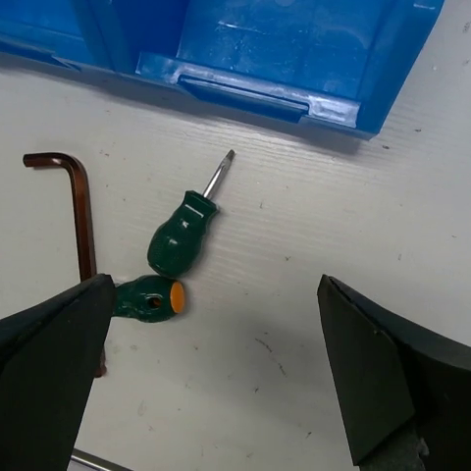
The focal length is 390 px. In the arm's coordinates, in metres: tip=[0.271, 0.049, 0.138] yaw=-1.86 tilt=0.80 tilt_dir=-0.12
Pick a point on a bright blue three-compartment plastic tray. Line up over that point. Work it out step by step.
Bright blue three-compartment plastic tray: at (326, 63)
Where the gripper would land: (253, 246)
Error right in the image: about 0.047 m
Error up in the image: about 0.120 m
Image right, in the arm's axes = (cos(yaw), sin(yaw)) = (cos(-1.86), sin(-1.86)) = (-0.285, -0.958)
Image up, in the arm's axes = (-sin(yaw), cos(yaw)) = (0.958, -0.285)
Move = error right * image right + error up * image up = 0.047 * (-0.285, -0.958) + 0.120 * (0.958, -0.285) = (0.102, -0.079) m
Target = tip + move = (0.271, 0.049) + (0.102, -0.079) = (0.373, -0.030) m
Length of the move = sqrt(0.102^2 + (-0.079)^2) = 0.129 m
Lined up before the move (within 0.02 m)? 0.129 >= 0.02, so no
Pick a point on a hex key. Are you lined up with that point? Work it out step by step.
Hex key: at (45, 159)
Where the gripper would land: (253, 246)
Error right in the image: about -0.156 m
Error up in the image: about 0.062 m
Image right, in the arm's axes = (cos(yaw), sin(yaw)) = (cos(-1.86), sin(-1.86)) = (-0.285, -0.958)
Image up, in the arm's axes = (-sin(yaw), cos(yaw)) = (0.958, -0.285)
Move = error right * image right + error up * image up = -0.156 * (-0.285, -0.958) + 0.062 * (0.958, -0.285) = (0.104, 0.132) m
Target = tip + move = (0.271, 0.049) + (0.104, 0.132) = (0.375, 0.181) m
Length of the move = sqrt(0.104^2 + 0.132^2) = 0.168 m
Lined up (within 0.02 m)? 0.168 >= 0.02, so no
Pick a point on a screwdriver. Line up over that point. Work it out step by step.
Screwdriver: at (176, 244)
Where the gripper would land: (253, 246)
Error right in the image: about -0.049 m
Error up in the image: about 0.002 m
Image right, in the arm's axes = (cos(yaw), sin(yaw)) = (cos(-1.86), sin(-1.86)) = (-0.285, -0.958)
Image up, in the arm's axes = (-sin(yaw), cos(yaw)) = (0.958, -0.285)
Move = error right * image right + error up * image up = -0.049 * (-0.285, -0.958) + 0.002 * (0.958, -0.285) = (0.016, 0.046) m
Target = tip + move = (0.271, 0.049) + (0.016, 0.046) = (0.287, 0.095) m
Length of the move = sqrt(0.016^2 + 0.046^2) = 0.049 m
Lined up before the move (within 0.02 m)? 0.049 >= 0.02, so no
